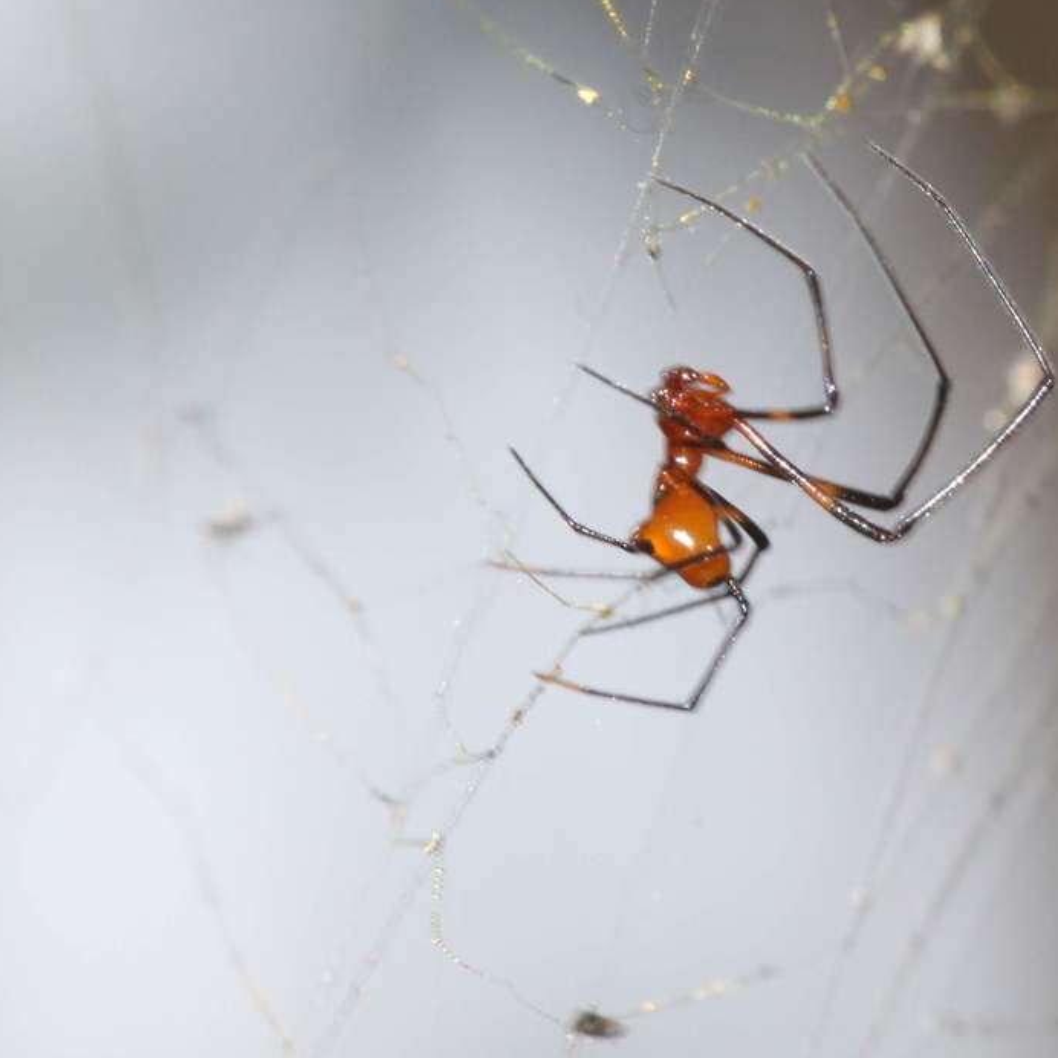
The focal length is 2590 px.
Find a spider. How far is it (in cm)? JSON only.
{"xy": [739, 442], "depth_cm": 5.0}
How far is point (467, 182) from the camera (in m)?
0.051
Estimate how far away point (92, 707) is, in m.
0.049
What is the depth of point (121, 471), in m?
0.051
